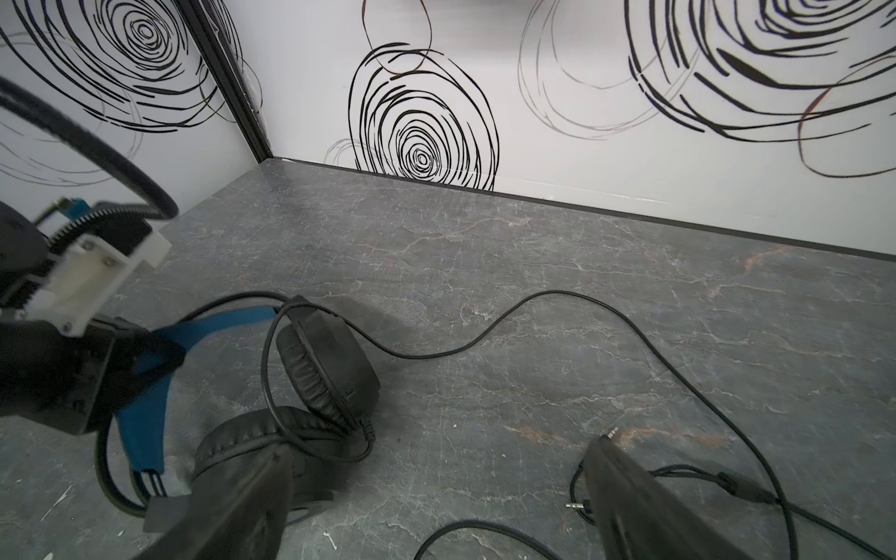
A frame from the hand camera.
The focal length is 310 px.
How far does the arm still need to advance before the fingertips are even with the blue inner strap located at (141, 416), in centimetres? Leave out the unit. 11.5
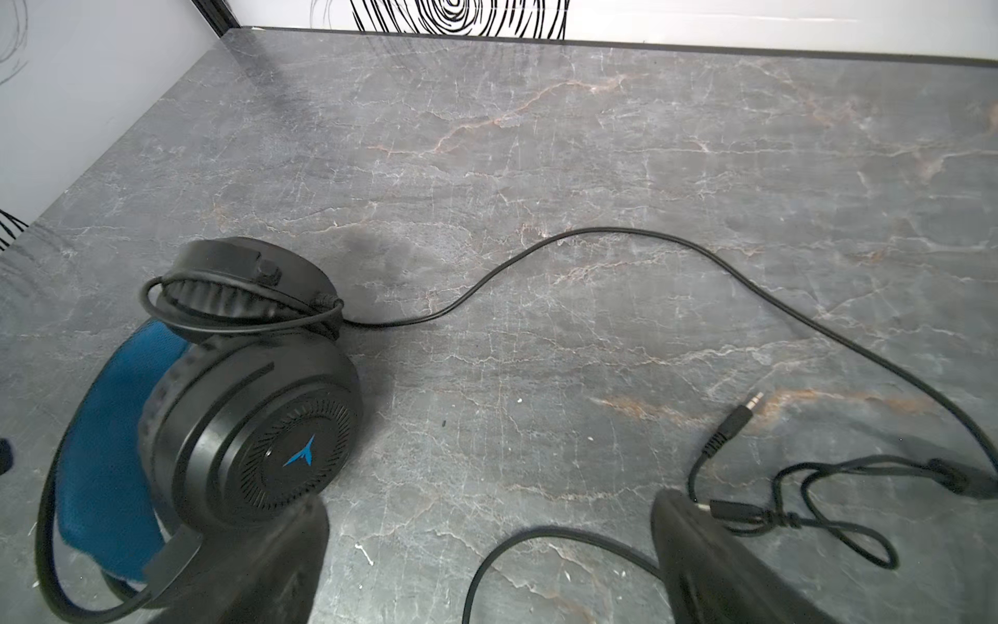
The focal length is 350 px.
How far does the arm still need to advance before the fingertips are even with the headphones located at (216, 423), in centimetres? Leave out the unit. 5.5
